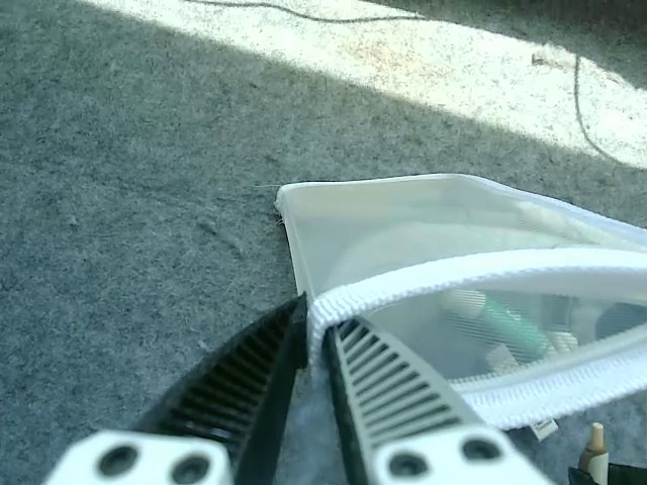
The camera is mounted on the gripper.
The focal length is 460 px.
Q: Looking at this photo, what's the depth of the spot at pixel (224,286), in cm?
A: 30 cm
Q: i need the depth for the pouch at (404,232)
I need it in cm.
A: 29 cm
Q: In three-dimensional space, how far apart are the spot at pixel (496,115) and the pouch at (404,232), in cm?
A: 11 cm
Q: Depth reading at the spot at pixel (69,260), in cm?
A: 30 cm
